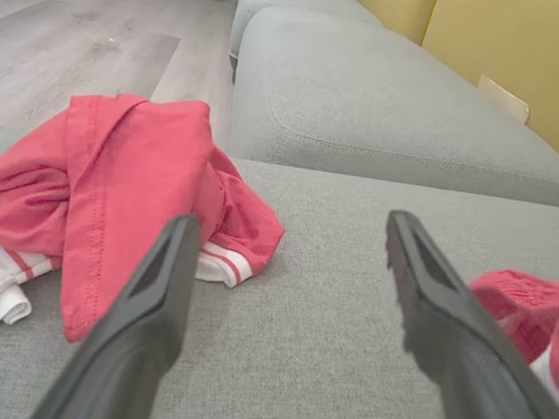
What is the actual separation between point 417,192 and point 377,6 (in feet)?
6.12

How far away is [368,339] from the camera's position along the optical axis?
0.29 m

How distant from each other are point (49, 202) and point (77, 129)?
43mm

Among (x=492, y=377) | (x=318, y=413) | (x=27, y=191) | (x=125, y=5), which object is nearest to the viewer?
(x=492, y=377)

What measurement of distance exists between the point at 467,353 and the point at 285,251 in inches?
10.71

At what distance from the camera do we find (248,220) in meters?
0.33

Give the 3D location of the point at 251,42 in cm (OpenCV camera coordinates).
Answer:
(-7.3, -43.8, 124.9)

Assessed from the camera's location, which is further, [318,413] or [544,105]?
[544,105]

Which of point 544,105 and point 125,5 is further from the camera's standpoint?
point 125,5

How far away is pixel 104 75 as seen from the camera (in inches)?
64.88

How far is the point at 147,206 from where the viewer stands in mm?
246

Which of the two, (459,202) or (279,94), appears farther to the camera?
(279,94)

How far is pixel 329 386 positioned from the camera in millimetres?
254

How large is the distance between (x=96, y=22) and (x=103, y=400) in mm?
2511

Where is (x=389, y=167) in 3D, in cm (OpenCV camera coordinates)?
(16.0, -6.1, 69.9)

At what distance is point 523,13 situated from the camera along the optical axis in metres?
1.10

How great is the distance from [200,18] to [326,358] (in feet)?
9.34

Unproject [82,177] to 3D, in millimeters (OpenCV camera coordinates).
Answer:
(-102, -17, 252)

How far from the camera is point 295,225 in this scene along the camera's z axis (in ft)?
1.24

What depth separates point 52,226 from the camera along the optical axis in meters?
0.26

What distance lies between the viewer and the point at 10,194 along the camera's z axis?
0.891ft

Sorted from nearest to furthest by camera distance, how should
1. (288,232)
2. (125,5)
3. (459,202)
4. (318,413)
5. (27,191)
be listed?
(318,413)
(27,191)
(288,232)
(459,202)
(125,5)

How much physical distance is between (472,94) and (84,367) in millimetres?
1054
